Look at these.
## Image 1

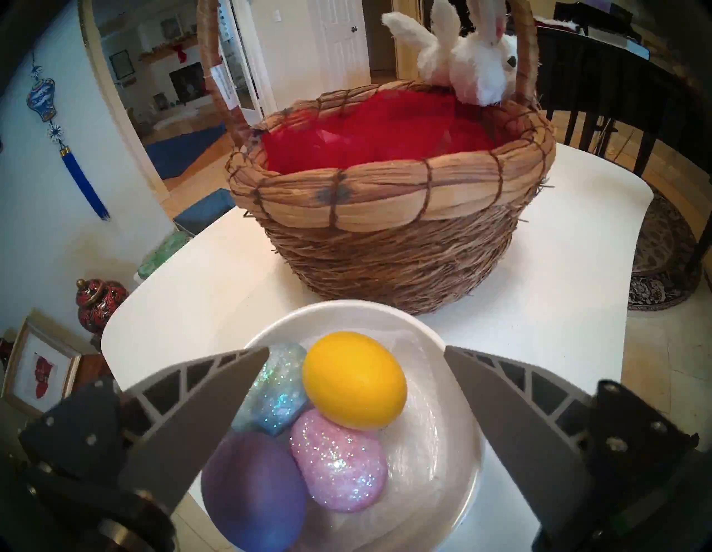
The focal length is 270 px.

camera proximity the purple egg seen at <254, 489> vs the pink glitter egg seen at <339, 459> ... purple egg
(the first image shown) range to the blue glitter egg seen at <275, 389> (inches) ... 5.0
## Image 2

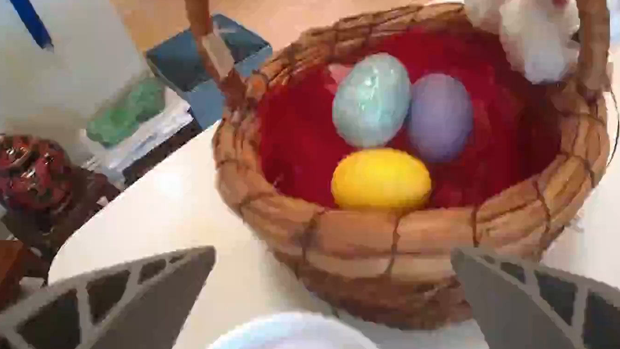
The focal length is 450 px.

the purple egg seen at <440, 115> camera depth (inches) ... 9.7
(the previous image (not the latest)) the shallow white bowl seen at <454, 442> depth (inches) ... 5.0
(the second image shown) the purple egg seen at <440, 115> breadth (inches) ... 1.4
